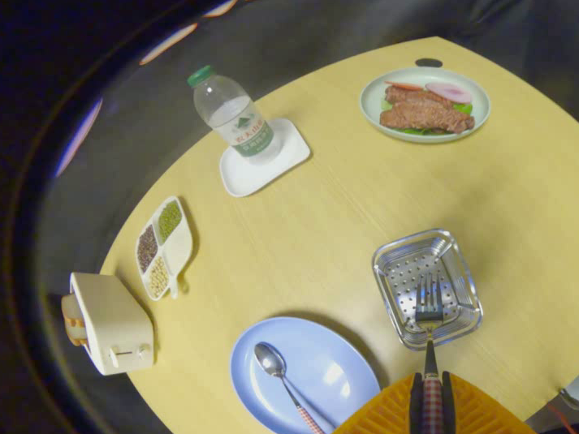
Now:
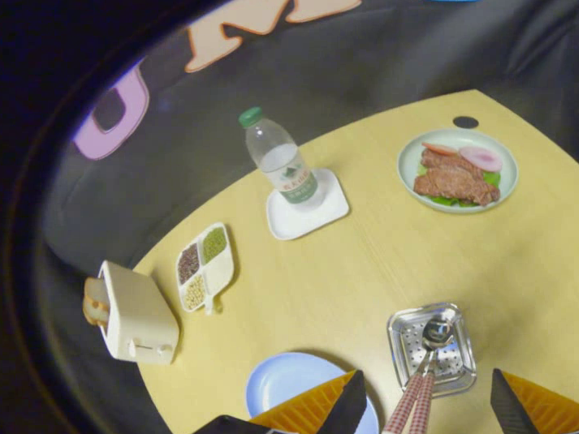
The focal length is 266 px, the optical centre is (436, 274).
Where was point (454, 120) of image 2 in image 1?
[416, 62]
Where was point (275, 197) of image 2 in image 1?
[229, 154]
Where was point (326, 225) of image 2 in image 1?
[286, 173]
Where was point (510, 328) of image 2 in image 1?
[500, 255]
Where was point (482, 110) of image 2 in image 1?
[446, 53]
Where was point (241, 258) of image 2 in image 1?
[198, 226]
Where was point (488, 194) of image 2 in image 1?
[462, 122]
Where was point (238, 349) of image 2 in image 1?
[213, 326]
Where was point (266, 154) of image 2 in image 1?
[217, 110]
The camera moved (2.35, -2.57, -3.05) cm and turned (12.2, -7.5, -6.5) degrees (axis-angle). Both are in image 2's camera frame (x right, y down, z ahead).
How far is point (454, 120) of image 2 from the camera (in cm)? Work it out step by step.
Match in image 1: (416, 62)
Lens distortion: too large to triangulate
Depth by eye ≈ 49.8 cm
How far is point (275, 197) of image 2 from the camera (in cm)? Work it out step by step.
Match in image 1: (229, 154)
Lens distortion: too large to triangulate
Depth by eye ≈ 40.2 cm
